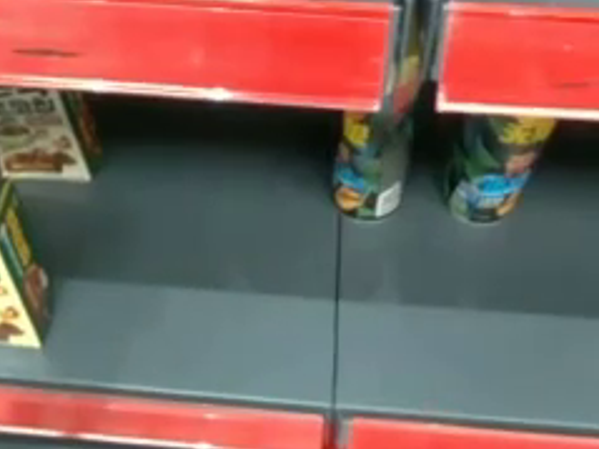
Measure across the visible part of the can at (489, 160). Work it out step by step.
True size ≈ 6.7 cm
Endpoints: (455, 144), (527, 179)
Size in the image = sqrt((527 - 455)^2 + (179 - 144)^2) = 80 px
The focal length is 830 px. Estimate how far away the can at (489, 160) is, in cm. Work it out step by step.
Distance = focal length * true size / size in the image = 830 * 6.7 / 80 = 69.5 cm
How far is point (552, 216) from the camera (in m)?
0.751
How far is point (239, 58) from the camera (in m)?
0.307
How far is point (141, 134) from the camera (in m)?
0.800
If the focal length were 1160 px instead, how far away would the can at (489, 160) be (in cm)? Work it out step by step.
Distance = focal length * true size / size in the image = 1160 * 6.7 / 80 = 97.2 cm
